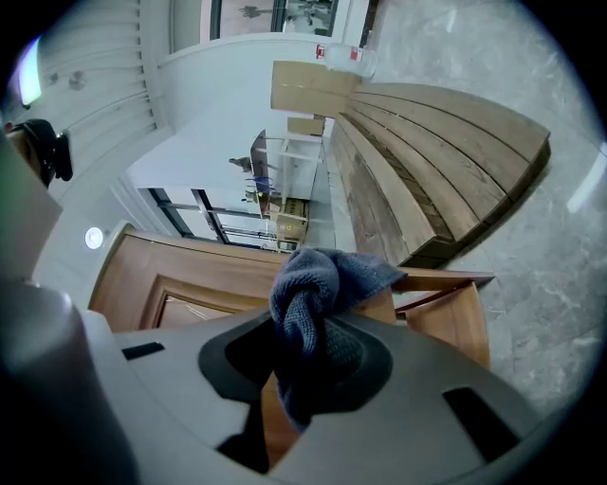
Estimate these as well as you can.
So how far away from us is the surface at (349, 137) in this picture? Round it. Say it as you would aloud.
Eighty-eight centimetres.
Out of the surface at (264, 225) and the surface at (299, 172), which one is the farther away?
The surface at (264, 225).
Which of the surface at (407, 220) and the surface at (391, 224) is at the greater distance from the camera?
The surface at (391, 224).
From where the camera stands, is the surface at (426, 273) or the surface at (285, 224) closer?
The surface at (426, 273).
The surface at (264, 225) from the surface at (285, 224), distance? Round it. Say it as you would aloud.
One hundred ninety-one centimetres.
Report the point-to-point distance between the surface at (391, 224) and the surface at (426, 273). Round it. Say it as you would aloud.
Twenty-nine centimetres.
